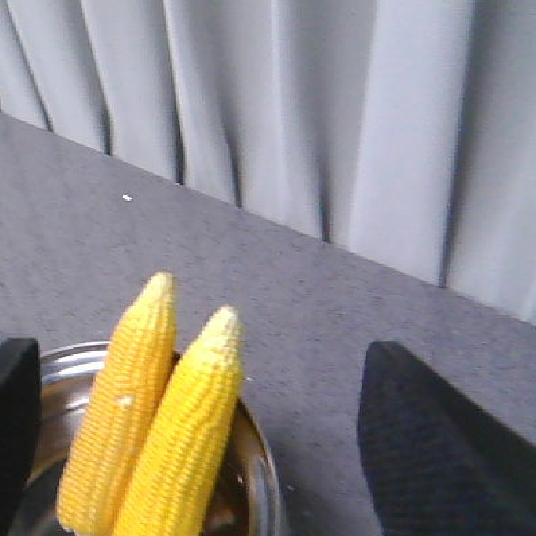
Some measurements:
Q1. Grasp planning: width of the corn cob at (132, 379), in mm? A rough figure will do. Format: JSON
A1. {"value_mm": 42}

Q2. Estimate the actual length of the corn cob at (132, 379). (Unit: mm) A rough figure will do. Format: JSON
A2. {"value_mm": 174}

